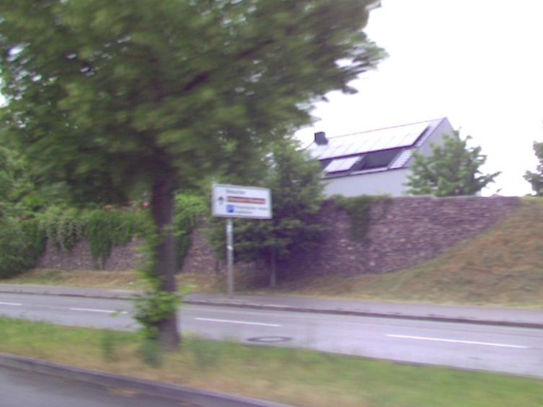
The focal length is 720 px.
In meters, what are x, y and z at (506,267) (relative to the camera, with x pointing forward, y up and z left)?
(21.40, -1.89, -7.26)

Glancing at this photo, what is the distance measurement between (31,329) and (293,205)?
1360 centimetres

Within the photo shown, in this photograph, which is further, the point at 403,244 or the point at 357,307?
the point at 403,244

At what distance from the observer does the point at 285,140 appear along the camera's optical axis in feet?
31.2

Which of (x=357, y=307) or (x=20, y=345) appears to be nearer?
(x=20, y=345)

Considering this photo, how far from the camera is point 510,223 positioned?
925 inches

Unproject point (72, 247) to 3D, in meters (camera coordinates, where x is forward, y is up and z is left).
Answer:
(40.87, -2.35, 10.58)

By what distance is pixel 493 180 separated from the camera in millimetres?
29676

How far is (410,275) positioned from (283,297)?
175 inches

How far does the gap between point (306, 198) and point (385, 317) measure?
9.49 meters

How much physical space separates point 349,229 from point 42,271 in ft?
73.0

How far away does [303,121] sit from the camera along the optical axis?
777 centimetres

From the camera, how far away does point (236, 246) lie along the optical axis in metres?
25.8

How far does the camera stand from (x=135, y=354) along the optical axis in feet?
32.9

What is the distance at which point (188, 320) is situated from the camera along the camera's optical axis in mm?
10322

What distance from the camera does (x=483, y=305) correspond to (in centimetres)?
1931

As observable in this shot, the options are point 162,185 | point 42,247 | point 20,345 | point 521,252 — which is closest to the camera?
point 162,185

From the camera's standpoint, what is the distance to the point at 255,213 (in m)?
24.7

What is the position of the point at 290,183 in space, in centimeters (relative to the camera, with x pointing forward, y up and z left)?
(2731, 73, -75)

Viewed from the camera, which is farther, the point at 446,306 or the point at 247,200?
the point at 247,200

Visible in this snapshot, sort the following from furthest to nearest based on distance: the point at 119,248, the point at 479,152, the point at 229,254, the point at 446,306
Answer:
the point at 119,248 > the point at 479,152 > the point at 229,254 > the point at 446,306

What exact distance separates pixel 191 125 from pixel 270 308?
42.4ft

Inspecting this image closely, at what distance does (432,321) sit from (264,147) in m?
9.52
